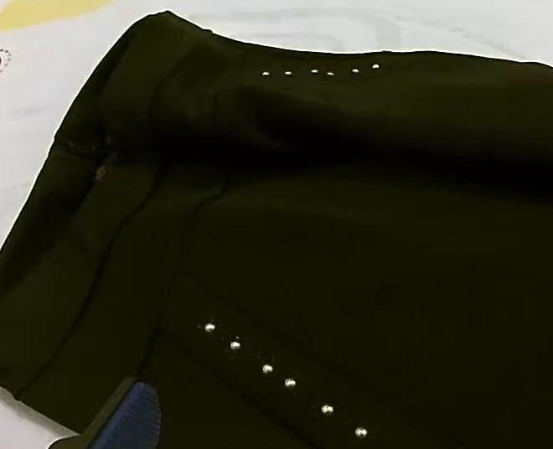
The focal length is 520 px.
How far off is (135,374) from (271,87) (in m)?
0.168

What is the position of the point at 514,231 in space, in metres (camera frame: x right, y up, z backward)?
(0.114, -0.003, -0.228)

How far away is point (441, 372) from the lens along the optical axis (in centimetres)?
18.9

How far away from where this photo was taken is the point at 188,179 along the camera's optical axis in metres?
0.283

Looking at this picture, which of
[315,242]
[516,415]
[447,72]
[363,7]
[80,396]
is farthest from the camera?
[363,7]

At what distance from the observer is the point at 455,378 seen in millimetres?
186

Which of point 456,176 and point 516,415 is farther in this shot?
point 456,176

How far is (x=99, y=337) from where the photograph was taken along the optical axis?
221mm

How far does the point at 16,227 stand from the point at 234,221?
127 millimetres

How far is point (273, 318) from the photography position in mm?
216

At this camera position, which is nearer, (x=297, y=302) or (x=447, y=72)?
(x=297, y=302)

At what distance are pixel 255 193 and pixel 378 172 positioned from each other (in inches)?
2.55

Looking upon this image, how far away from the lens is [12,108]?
0.395m

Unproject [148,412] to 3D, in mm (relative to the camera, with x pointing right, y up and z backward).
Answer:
(-30, -41, -107)

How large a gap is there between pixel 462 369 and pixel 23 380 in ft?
0.631

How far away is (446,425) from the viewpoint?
175 millimetres

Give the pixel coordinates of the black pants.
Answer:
(444,282)

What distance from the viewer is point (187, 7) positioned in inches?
19.15
